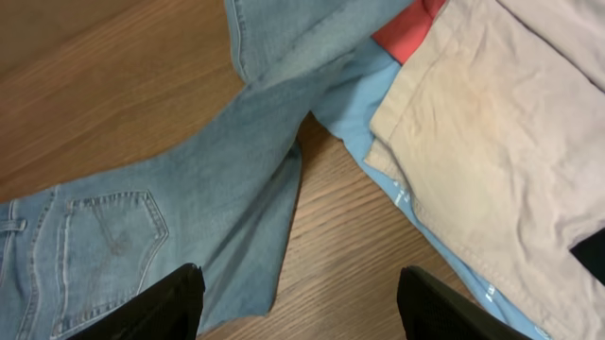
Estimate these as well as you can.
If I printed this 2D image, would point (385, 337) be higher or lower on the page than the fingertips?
lower

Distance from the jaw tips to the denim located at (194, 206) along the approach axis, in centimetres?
16.8 centimetres

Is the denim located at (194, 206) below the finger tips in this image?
no

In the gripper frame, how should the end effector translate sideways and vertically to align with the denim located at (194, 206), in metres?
0.098 metres left / 0.077 metres down

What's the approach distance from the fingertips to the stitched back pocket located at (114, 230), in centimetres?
19.5 centimetres

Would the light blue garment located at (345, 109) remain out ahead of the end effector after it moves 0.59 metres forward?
no

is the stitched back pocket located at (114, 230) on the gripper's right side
no

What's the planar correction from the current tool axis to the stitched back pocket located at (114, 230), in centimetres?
19.9 centimetres left / 12.4 centimetres down

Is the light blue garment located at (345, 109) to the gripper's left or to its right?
right

